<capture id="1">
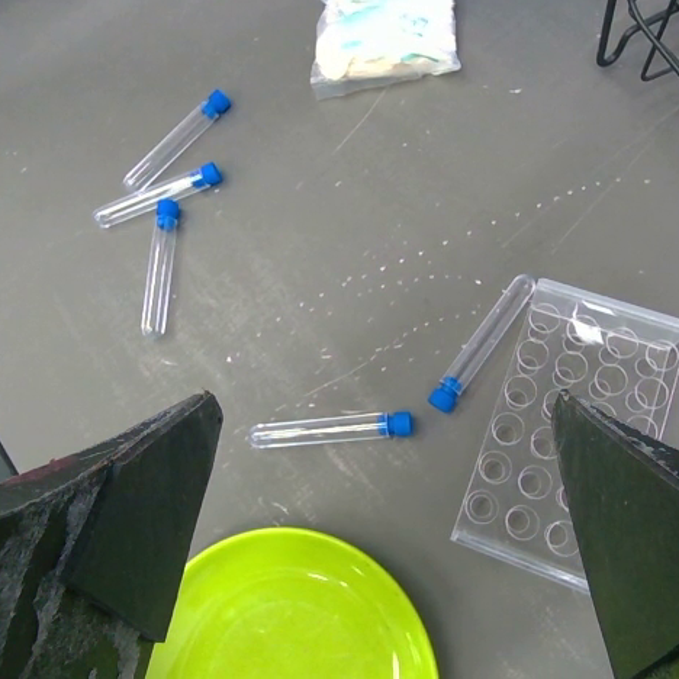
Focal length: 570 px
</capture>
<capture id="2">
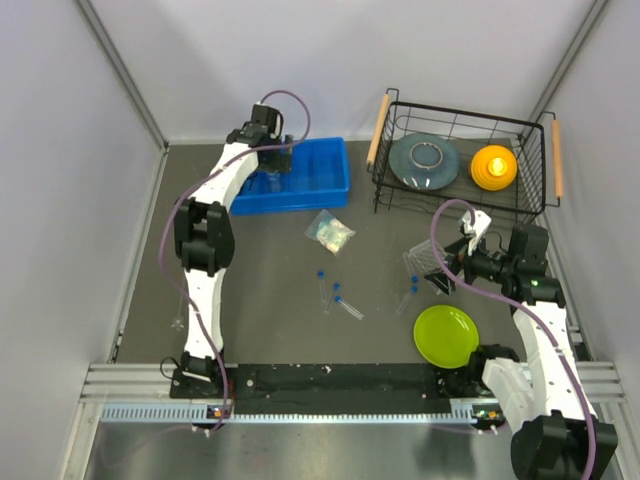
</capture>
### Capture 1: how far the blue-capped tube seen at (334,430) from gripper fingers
16.3 cm

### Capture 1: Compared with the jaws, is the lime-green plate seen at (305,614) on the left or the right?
Left

